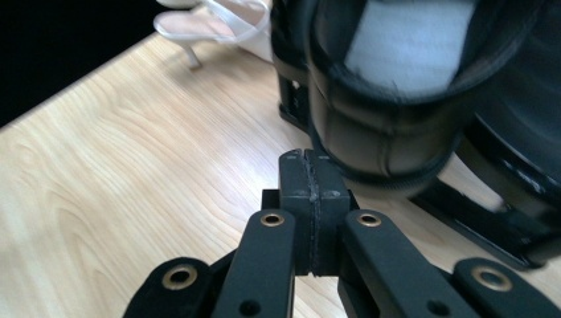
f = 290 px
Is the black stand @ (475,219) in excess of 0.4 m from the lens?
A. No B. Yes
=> A.
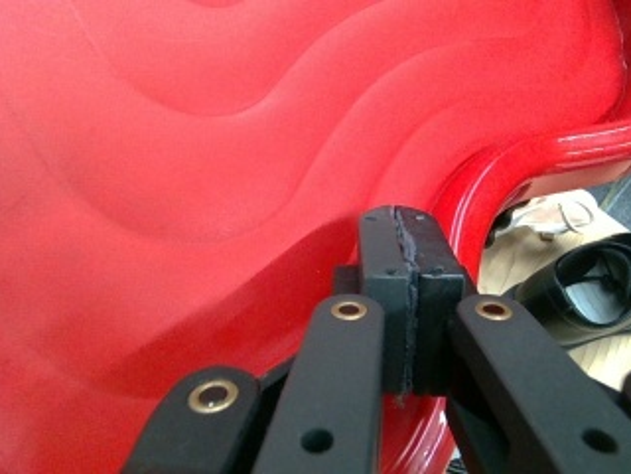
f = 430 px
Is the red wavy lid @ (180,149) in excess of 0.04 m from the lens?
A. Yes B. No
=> A.
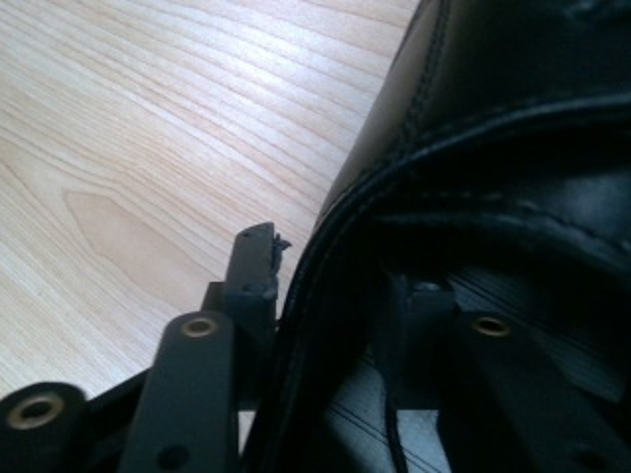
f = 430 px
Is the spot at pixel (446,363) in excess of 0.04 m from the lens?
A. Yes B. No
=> A.
